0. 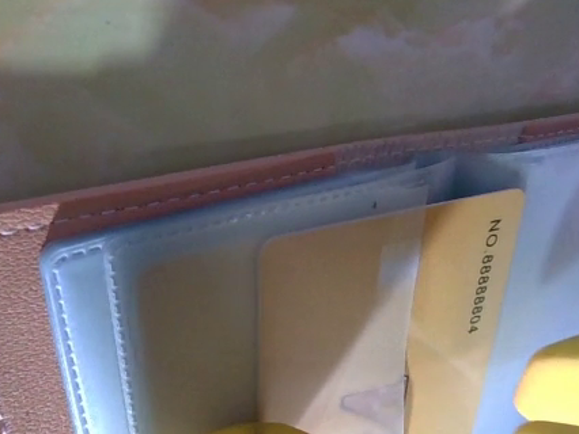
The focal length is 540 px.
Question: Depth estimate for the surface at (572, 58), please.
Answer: 0.116m

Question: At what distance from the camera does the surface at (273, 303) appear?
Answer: 0.083m

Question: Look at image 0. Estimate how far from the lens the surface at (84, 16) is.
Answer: 0.063m

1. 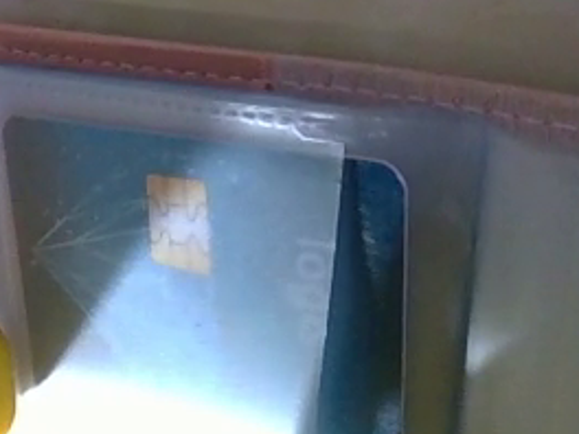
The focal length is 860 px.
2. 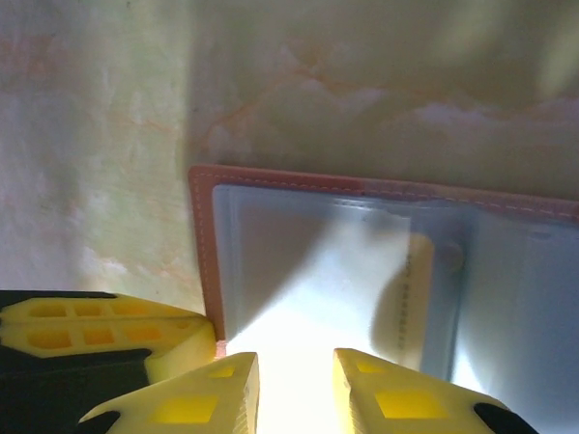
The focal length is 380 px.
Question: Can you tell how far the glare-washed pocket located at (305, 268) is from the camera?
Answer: 0.108m

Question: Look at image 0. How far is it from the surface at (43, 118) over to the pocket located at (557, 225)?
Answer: 0.102m

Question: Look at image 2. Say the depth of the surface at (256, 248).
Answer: 0.116m

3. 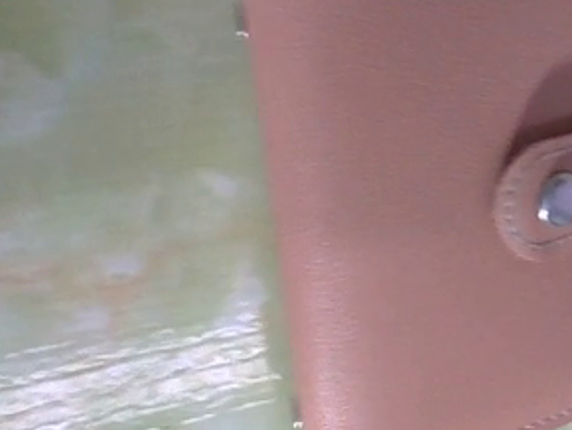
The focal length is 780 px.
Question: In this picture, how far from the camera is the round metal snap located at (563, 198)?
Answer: 0.132m

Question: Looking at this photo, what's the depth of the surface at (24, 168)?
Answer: 0.136m

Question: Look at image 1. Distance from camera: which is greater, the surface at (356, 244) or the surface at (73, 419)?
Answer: The surface at (73, 419)

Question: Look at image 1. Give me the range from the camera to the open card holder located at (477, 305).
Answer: 0.087m

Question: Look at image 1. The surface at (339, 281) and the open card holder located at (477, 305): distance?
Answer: 0.014m

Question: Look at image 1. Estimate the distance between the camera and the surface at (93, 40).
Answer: 0.107m

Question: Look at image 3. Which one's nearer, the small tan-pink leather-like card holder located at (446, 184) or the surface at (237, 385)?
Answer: The small tan-pink leather-like card holder located at (446, 184)

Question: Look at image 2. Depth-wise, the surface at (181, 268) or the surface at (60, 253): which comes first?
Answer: The surface at (181, 268)

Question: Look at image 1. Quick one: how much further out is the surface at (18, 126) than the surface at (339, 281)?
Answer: 0.021m

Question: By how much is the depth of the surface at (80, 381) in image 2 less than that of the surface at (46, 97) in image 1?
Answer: 0.021m

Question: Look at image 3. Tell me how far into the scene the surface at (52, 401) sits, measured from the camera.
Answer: 0.149m

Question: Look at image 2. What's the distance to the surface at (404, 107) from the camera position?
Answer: 0.086m

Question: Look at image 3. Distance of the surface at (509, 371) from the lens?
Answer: 0.146m

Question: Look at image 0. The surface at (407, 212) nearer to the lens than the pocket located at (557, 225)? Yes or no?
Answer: Yes

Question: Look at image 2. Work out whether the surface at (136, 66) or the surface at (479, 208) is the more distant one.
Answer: The surface at (136, 66)

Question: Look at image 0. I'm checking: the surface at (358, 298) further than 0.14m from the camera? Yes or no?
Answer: No

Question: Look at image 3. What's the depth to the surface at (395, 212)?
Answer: 0.129m

